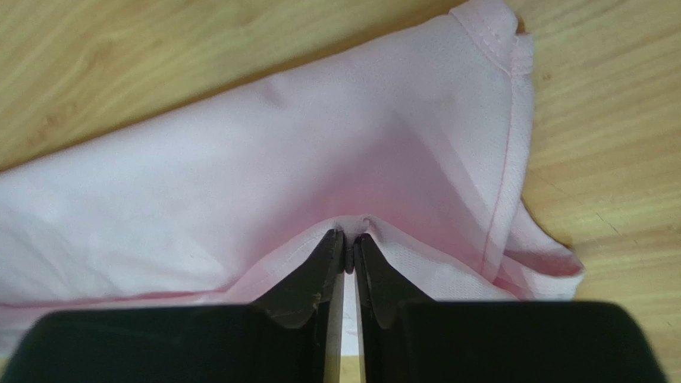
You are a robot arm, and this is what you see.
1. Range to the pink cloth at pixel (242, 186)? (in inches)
8.5 inches
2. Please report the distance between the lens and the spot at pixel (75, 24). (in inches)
6.9 inches
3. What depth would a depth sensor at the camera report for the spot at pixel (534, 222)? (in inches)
7.6 inches
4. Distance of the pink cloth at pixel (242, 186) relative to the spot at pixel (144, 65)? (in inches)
3.0 inches
